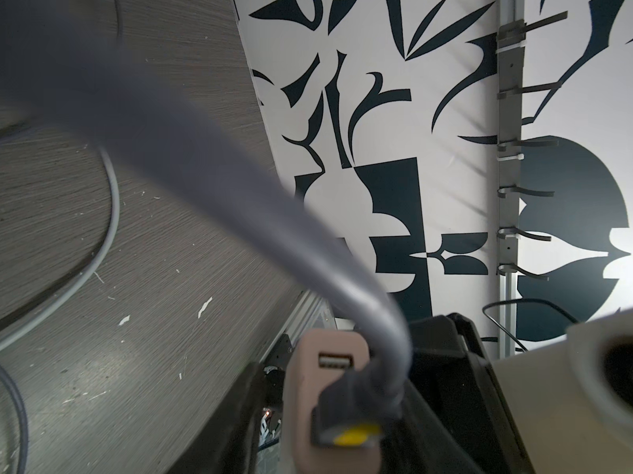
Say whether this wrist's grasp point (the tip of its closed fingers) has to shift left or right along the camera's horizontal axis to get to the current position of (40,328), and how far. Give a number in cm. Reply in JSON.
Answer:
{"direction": "left", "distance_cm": 26.2}

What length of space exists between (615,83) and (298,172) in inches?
21.90

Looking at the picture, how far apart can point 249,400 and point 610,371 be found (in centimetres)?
11.0

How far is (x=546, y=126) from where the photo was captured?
0.427 meters

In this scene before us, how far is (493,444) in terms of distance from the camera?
98 mm

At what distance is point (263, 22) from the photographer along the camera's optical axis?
0.535m

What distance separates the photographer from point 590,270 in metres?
0.495

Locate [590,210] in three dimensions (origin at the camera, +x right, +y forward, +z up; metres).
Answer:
(0.472, 0.454, 0.043)

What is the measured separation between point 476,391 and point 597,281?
60.2cm

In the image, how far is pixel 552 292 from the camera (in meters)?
0.537

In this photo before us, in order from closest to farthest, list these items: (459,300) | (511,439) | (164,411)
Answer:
(511,439), (164,411), (459,300)

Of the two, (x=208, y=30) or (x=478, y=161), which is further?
(x=478, y=161)

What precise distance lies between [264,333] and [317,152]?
1.286ft

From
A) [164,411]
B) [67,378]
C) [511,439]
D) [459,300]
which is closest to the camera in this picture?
[511,439]

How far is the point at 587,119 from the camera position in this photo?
405 mm

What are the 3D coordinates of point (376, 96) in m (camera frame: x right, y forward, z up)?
(0.118, 0.512, 0.259)

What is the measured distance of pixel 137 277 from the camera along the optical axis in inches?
13.02

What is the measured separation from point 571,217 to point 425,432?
1.944ft

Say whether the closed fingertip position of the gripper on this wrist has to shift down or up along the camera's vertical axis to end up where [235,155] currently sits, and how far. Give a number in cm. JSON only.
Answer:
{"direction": "up", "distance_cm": 5.8}

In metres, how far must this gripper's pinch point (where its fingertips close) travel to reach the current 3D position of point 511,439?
0.080

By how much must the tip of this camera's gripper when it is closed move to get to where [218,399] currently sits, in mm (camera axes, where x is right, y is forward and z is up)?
(-160, 345, -201)

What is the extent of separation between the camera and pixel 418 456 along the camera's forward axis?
62mm

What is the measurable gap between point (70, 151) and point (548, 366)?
1.331 ft

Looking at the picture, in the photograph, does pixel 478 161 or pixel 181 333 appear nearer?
pixel 181 333

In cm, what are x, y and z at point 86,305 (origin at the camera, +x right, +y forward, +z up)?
(-24.6, 28.5, -6.9)

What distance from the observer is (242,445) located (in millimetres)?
75

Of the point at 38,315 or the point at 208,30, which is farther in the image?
the point at 208,30
